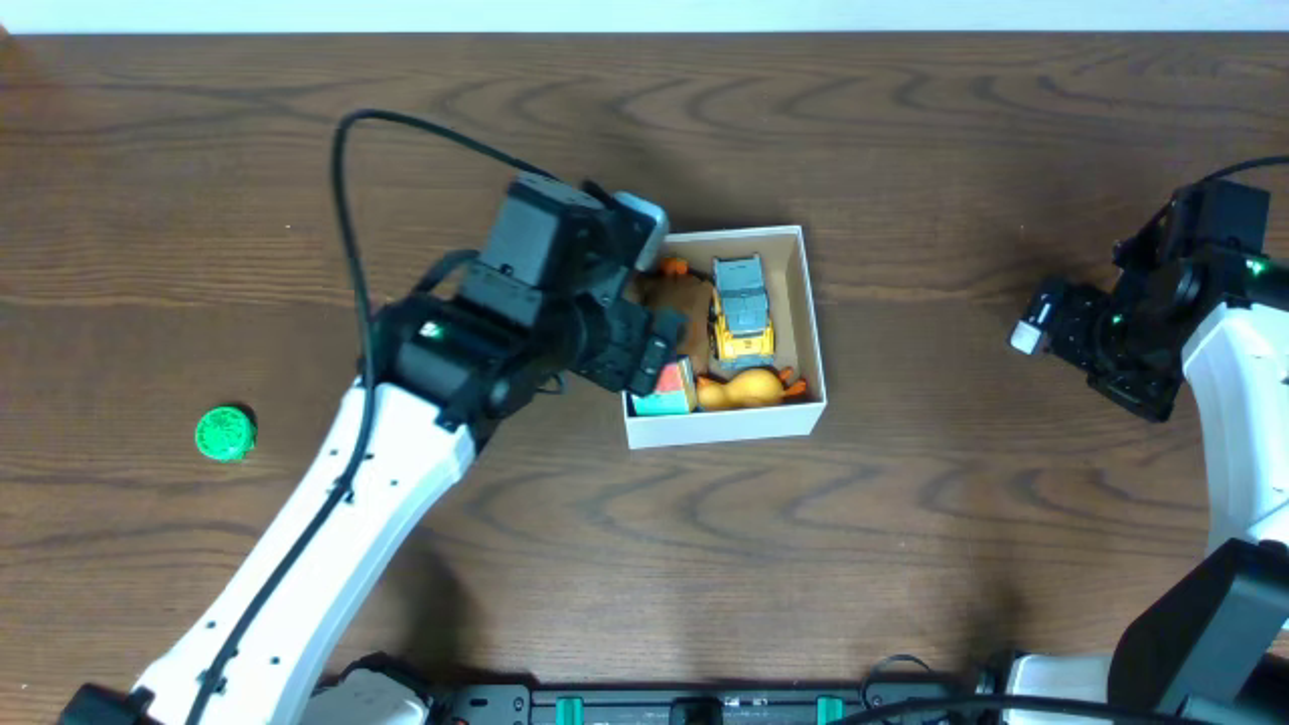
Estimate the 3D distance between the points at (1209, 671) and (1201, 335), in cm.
21.1
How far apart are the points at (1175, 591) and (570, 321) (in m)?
0.36
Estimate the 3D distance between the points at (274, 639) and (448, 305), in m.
0.19
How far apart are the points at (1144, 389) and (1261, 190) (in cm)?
17.5
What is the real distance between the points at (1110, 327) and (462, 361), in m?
0.50
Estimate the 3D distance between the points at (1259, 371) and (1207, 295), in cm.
6.6
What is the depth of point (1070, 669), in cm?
60.8
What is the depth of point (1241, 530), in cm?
44.6
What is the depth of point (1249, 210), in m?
0.62
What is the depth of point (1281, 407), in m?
0.48
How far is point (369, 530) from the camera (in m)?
0.43
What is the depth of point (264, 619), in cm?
40.8
